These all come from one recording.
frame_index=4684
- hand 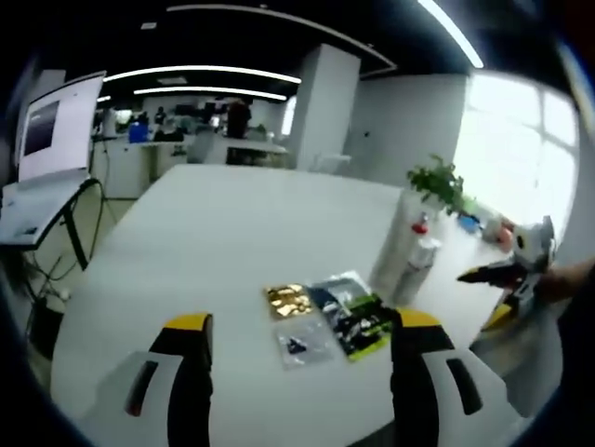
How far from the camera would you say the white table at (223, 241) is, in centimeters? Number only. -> 39
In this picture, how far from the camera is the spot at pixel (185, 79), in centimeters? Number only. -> 341
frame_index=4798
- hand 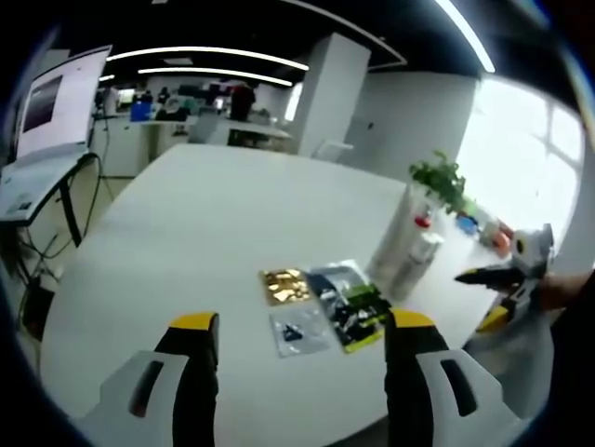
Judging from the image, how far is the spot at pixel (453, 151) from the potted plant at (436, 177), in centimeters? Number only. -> 178
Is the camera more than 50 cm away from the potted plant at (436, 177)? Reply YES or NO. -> YES
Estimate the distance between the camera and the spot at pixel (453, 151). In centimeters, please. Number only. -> 189
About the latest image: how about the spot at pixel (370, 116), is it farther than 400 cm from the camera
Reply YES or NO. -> NO
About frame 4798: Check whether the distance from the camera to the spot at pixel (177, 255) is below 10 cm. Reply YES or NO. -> NO
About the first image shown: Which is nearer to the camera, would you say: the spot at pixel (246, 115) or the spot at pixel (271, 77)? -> spot at pixel (246, 115)
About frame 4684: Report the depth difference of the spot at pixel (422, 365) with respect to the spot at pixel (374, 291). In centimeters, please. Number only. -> -28
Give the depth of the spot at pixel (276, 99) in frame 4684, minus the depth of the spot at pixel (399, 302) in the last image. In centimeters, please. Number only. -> 413
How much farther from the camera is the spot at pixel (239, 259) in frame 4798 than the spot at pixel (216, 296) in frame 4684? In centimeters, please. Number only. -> 4
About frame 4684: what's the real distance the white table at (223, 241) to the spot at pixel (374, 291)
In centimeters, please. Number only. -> 32
